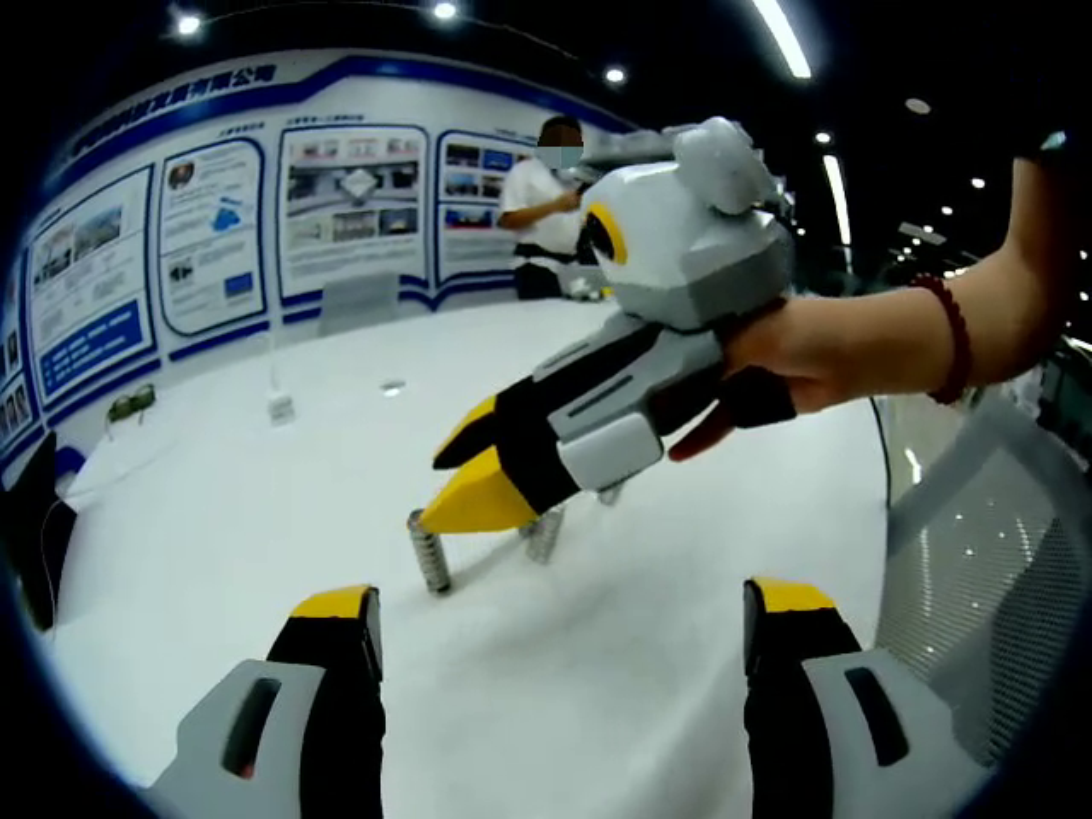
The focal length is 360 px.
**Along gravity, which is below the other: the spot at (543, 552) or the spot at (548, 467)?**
The spot at (543, 552)

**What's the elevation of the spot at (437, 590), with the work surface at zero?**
0.0 centimeters

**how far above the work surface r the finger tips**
7.2 centimeters

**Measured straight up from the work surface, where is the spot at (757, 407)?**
11.3 centimeters

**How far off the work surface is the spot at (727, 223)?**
19.3 centimeters

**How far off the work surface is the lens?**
17.5 centimeters

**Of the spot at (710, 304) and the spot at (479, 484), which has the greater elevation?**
The spot at (710, 304)

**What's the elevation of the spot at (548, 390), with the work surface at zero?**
11.0 centimeters

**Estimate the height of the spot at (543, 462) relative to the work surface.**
10.5 centimeters

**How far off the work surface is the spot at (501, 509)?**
8.7 centimeters

